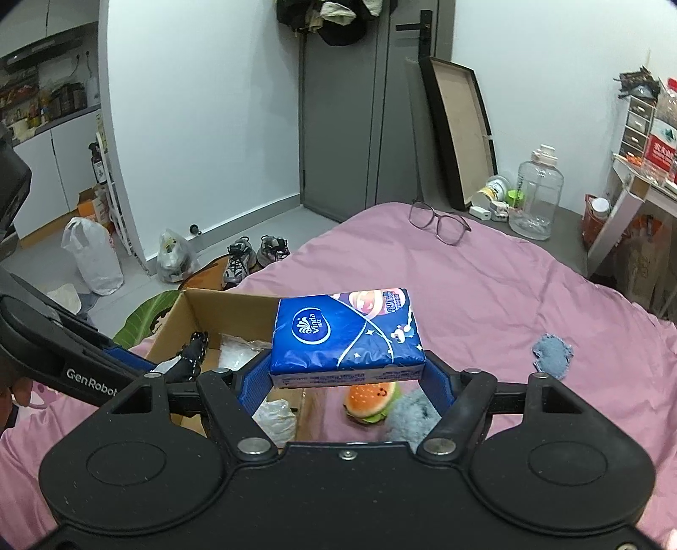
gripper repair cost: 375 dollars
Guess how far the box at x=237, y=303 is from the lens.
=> 31.7 centimeters
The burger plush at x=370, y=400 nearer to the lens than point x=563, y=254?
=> yes
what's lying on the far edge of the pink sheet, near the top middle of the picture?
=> a pair of glasses
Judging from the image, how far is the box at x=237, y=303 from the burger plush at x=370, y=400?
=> 16.8 centimeters
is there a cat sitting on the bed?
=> no, there's no cat on the bed.
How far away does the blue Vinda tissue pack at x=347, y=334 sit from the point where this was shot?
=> 13.5 centimeters
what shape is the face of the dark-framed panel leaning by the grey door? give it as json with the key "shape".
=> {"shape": "rectangle"}
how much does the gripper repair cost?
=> the gripper repair costs 375 dollars.
